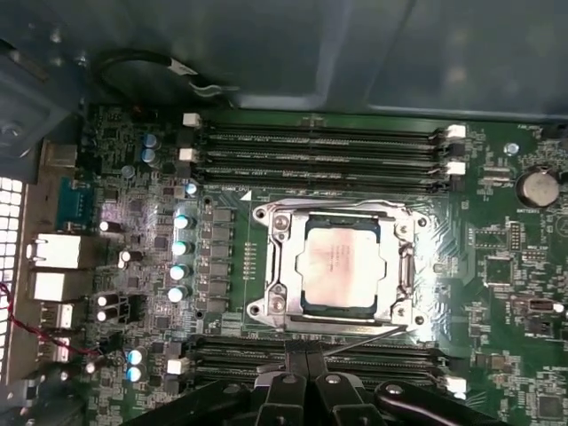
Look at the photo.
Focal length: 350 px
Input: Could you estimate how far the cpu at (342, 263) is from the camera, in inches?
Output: 7.7 in
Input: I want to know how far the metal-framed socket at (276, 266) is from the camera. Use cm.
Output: 20.0 cm
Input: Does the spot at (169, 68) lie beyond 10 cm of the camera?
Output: yes
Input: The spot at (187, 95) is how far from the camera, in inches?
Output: 7.9 in
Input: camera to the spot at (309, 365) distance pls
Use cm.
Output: 13.1 cm
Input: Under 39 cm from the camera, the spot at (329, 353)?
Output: yes
